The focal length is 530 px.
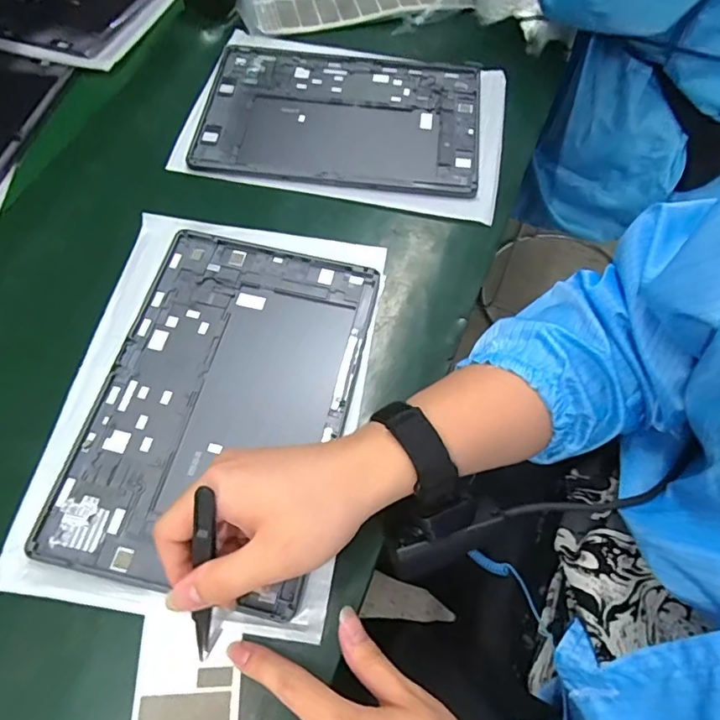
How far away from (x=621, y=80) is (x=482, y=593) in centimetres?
63.9

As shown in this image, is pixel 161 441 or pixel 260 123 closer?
pixel 161 441

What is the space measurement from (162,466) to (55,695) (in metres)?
0.13

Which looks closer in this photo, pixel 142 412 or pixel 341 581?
pixel 341 581

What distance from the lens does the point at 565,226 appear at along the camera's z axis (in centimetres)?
84.4

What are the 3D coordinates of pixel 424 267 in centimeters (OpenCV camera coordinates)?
(5.2, -7.5, 43.2)

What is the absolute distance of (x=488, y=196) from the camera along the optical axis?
1.534 ft

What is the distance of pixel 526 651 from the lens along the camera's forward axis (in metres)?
0.41

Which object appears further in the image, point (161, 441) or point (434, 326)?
point (434, 326)

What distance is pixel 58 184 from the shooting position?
474 millimetres

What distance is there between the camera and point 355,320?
15.91 inches

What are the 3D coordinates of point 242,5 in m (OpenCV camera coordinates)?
(-0.124, -0.373, 0.562)

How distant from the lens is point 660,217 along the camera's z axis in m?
0.33

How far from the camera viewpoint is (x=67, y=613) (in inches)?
12.09

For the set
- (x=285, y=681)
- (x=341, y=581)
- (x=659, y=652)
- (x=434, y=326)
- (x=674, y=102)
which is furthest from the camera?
(x=674, y=102)

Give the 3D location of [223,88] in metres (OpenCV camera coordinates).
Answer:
(-0.134, -0.266, 0.524)

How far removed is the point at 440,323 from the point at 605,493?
0.583 ft

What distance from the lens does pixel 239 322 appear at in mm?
403

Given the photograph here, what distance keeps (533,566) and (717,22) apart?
0.61 m

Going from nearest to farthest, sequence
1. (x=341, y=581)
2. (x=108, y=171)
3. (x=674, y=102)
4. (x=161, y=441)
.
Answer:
(x=341, y=581), (x=161, y=441), (x=108, y=171), (x=674, y=102)

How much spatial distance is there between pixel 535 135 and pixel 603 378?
30.7 cm

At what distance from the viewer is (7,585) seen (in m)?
0.31

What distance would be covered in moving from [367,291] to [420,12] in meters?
0.36
